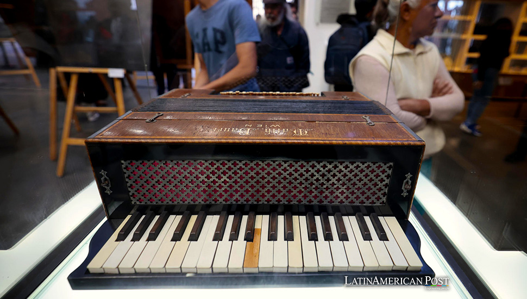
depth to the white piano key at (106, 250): 35.2 cm
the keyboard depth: 35.7 cm
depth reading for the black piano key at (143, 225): 38.2 cm
